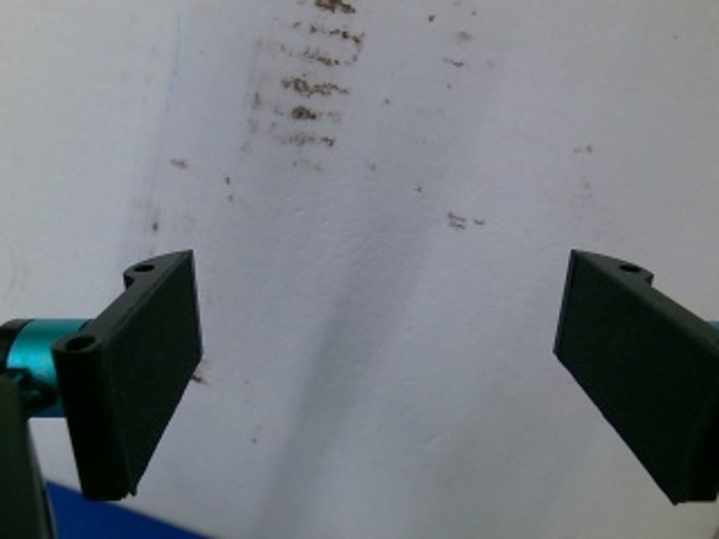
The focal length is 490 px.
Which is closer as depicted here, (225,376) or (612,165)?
(612,165)

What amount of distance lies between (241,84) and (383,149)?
2.65 inches

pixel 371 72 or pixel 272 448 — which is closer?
pixel 371 72

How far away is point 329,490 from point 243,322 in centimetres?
9.6

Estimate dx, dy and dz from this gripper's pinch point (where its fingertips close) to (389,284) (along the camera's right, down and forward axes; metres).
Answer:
(0.008, 0.000, 0.108)

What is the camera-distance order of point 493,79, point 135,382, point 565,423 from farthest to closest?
1. point 565,423
2. point 493,79
3. point 135,382

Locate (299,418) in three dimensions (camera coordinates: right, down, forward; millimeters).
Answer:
(-29, 73, 236)

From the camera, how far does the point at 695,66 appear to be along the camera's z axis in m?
0.197

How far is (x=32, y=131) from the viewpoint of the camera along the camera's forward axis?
0.216 metres

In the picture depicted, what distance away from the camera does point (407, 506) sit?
242 millimetres

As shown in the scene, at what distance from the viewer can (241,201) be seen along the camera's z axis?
0.711ft

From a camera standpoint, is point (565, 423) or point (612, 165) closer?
point (612, 165)

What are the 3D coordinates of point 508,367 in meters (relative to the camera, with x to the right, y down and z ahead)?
(0.068, 0.045, 0.225)

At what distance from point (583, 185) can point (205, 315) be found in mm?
178

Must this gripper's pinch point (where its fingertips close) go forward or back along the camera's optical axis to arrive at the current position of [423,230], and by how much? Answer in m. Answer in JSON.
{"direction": "forward", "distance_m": 0.102}

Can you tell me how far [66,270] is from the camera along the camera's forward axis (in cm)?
22.8

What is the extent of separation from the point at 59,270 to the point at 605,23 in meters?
0.264

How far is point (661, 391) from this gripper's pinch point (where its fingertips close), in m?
0.056

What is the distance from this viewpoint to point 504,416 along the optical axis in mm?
230

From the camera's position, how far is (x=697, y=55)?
7.73 inches

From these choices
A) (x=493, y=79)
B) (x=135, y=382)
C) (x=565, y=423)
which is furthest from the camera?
(x=565, y=423)

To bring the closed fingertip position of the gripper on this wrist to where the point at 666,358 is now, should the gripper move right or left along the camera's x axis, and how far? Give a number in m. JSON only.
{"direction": "right", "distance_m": 0.044}

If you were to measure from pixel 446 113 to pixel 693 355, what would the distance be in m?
0.153

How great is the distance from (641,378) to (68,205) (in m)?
0.236

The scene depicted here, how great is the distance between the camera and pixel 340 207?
0.706 ft

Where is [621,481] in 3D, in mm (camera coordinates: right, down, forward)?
(122, 100, 233)

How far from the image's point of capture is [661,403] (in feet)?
0.264
